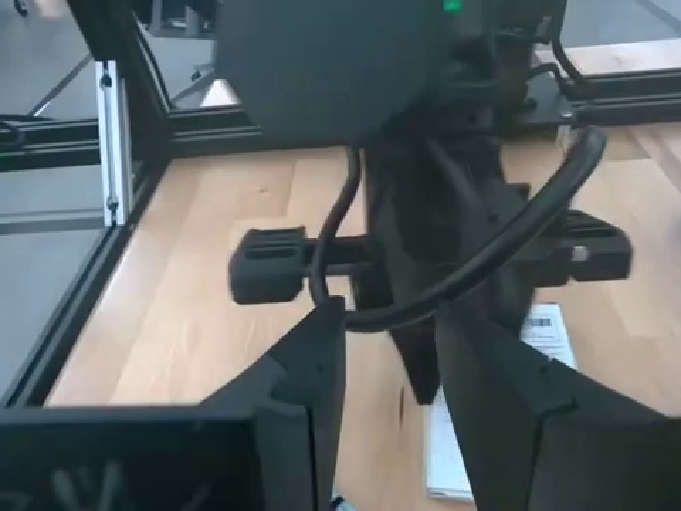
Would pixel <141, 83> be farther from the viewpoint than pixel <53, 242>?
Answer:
no
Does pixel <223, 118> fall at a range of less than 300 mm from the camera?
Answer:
no
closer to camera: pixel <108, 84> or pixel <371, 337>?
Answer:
pixel <371, 337>
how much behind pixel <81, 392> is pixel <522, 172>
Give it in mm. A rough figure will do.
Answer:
roughly 114 mm
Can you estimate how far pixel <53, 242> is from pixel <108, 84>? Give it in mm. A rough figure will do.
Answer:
roughly 1468 mm
